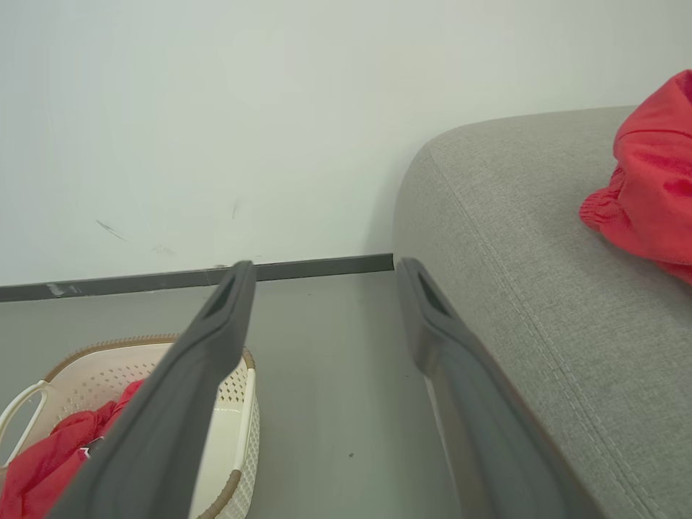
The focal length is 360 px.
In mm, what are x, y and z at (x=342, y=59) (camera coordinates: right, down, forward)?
(-5, -277, 486)

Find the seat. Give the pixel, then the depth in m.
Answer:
(565, 324), 0.245 m

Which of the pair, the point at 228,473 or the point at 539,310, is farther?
the point at 228,473

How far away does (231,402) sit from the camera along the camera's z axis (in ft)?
1.723

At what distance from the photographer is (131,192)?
59.4 centimetres

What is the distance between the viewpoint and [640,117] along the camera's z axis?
23.5 cm

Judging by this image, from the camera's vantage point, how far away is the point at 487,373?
0.229 ft

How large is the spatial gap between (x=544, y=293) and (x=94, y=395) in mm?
589

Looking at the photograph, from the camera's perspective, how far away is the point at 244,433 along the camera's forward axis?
35.7 centimetres

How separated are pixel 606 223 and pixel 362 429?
16.40 inches

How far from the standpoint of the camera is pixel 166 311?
2.326 ft

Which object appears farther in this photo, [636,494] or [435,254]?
[435,254]

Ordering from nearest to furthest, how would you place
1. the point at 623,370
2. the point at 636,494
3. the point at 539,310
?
the point at 636,494 → the point at 623,370 → the point at 539,310

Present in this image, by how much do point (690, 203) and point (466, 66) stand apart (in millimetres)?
389

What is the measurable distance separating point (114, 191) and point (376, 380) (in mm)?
565

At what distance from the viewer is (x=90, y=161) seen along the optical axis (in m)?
0.550

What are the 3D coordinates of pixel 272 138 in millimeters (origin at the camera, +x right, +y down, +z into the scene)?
(-117, -195, 554)

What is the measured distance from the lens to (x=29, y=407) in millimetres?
541

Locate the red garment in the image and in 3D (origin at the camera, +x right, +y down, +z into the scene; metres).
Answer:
[689,187], at (0.191, -0.040, 0.209)
